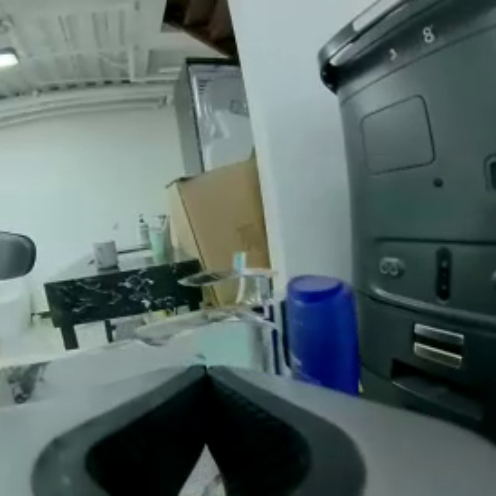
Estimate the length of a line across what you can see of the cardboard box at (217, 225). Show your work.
True size ≈ 30.2 cm
Endpoints: (210, 173), (224, 268)
Size in the image = sqrt((224 - 210)^2 + (268 - 173)^2) = 96 px
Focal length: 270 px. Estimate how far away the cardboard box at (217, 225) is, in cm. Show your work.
Distance from the camera = focal length * true size / size in the image = 270 * 30.2 / 96 = 84.9 cm
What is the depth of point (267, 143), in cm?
74.1
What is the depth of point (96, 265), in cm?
92.7
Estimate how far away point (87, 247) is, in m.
3.13
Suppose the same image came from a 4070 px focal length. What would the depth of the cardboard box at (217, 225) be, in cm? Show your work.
Distance from the camera = focal length * true size / size in the image = 4070 * 30.2 / 96 = 1280.4 cm
